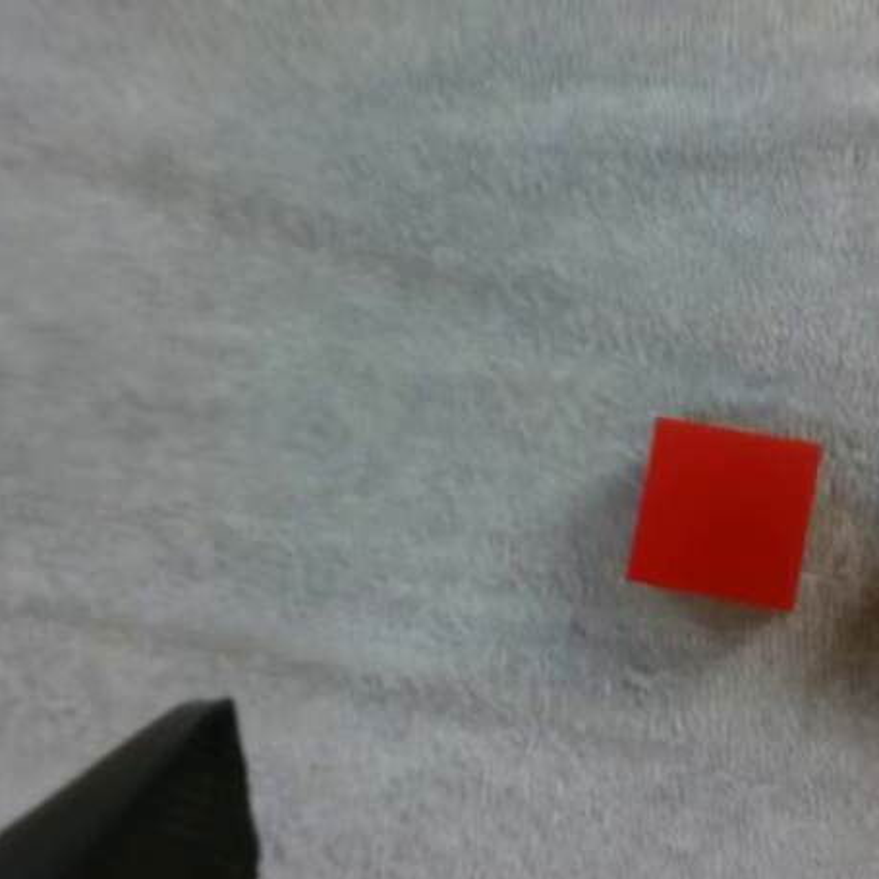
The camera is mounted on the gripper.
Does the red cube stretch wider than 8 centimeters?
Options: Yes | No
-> No
